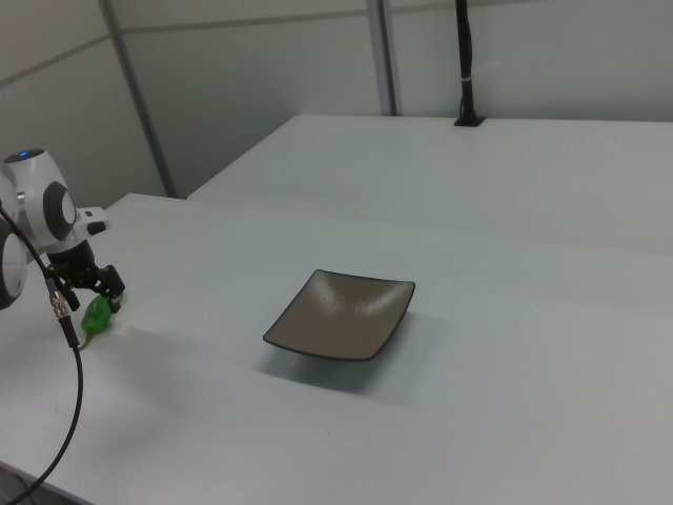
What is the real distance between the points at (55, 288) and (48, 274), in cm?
3.7
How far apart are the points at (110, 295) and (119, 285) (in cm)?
2.4
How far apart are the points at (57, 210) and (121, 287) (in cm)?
25.1
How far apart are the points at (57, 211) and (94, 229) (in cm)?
14.5
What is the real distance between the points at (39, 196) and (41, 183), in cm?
3.4
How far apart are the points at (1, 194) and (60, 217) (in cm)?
25.2
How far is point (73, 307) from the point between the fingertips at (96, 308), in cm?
4.6
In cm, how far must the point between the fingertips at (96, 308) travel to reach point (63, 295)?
6.7
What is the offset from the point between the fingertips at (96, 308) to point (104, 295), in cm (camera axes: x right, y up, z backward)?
3.5, 3.1, 4.9
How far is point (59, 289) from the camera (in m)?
1.26
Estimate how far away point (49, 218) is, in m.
1.02
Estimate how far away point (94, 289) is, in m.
1.22
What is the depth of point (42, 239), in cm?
102.8
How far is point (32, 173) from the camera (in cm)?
104.7
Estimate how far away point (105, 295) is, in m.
1.23
